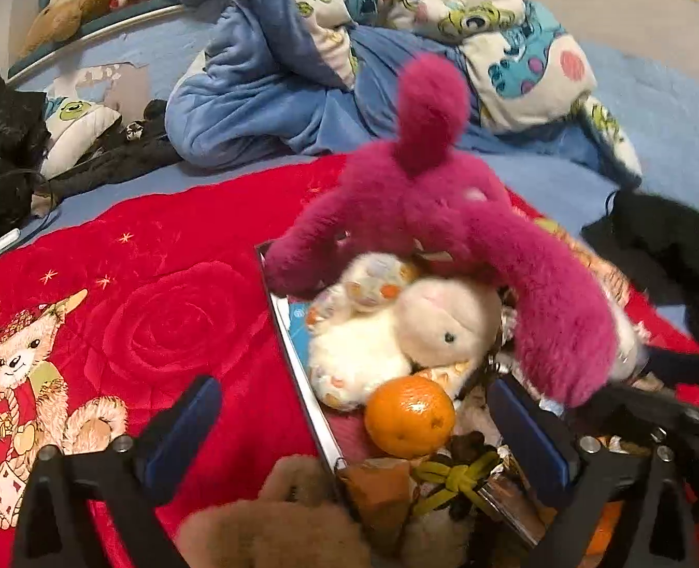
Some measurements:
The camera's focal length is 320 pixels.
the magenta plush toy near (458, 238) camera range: 125 mm.
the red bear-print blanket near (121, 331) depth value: 231 mm.
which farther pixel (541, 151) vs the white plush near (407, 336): Pixel (541, 151).
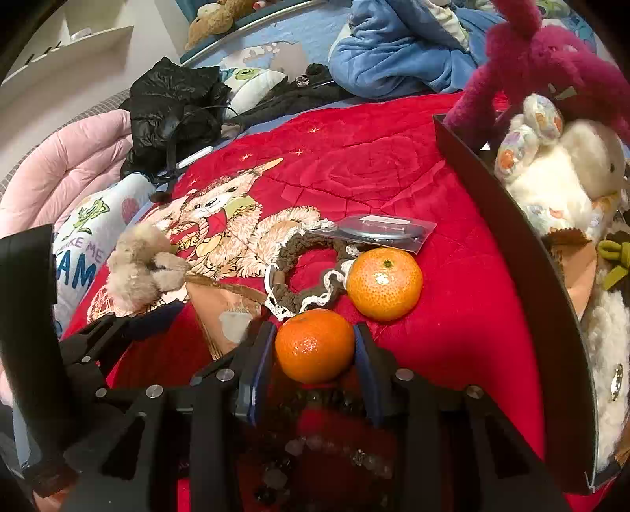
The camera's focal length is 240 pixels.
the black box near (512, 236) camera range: 98 mm.
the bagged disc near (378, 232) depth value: 141 mm.
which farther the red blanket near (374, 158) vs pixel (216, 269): The red blanket near (374, 158).
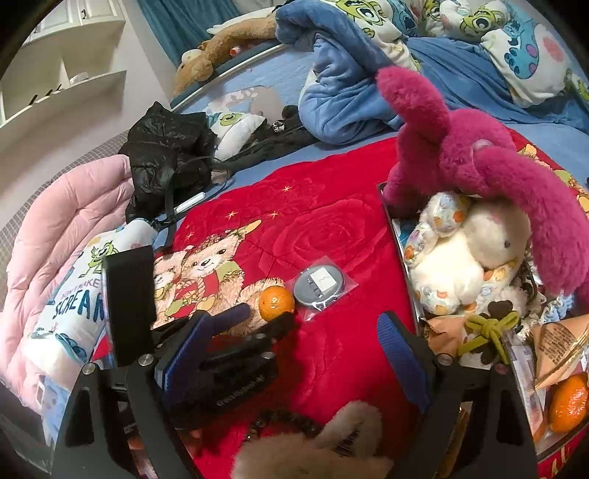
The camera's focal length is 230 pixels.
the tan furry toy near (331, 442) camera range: 98 mm.
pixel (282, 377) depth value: 173 mm.
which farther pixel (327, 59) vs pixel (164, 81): Pixel (164, 81).
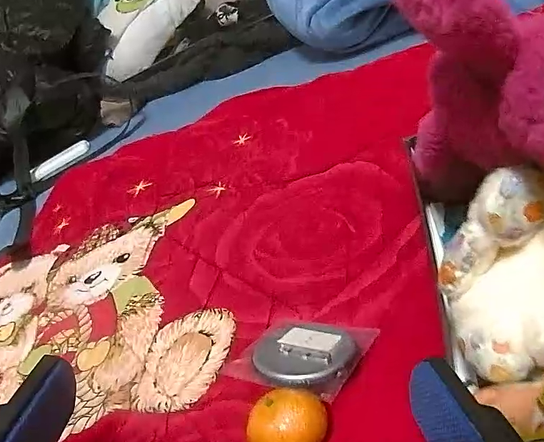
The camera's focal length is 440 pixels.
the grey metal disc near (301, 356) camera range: 219 mm.
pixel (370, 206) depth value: 319 mm.
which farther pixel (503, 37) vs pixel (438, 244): Pixel (438, 244).
